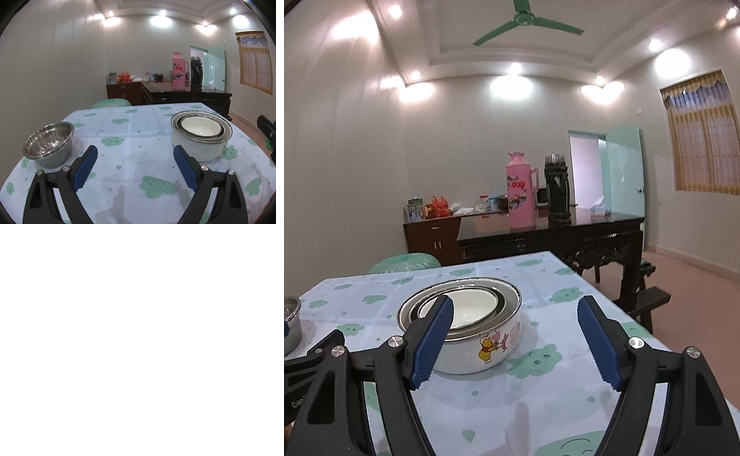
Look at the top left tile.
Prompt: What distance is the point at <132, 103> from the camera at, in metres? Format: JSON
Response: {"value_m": 2.684}

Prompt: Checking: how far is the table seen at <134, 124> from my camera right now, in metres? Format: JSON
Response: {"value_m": 0.378}

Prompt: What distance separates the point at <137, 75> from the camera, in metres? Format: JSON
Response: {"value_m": 2.737}

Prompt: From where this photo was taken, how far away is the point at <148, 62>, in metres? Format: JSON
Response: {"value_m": 2.608}

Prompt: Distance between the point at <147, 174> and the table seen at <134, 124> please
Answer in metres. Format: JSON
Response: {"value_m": 0.214}

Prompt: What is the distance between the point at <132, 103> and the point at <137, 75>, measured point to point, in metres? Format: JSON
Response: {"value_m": 0.808}

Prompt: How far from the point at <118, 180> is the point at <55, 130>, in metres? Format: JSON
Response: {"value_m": 0.267}

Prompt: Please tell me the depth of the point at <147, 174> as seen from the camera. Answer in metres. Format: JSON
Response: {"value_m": 0.182}

